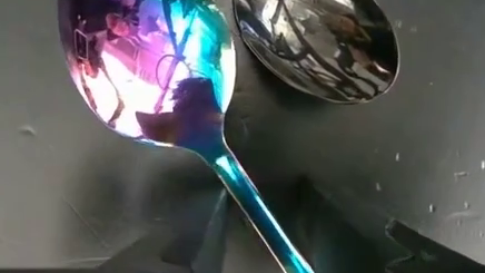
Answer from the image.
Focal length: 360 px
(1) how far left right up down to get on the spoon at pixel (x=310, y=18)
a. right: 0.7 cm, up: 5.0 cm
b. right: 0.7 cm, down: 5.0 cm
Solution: a.
